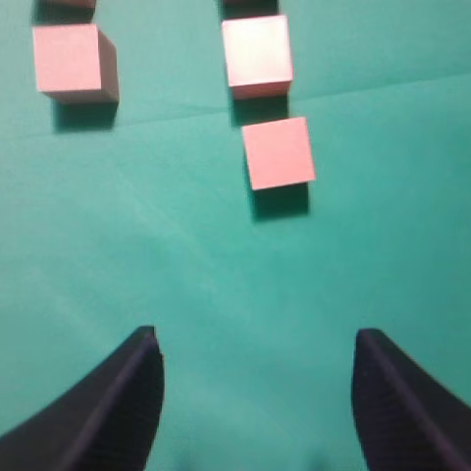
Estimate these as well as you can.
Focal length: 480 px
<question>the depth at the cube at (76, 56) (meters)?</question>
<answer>0.217</answer>
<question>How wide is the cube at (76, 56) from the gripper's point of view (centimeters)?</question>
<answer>3.7</answer>
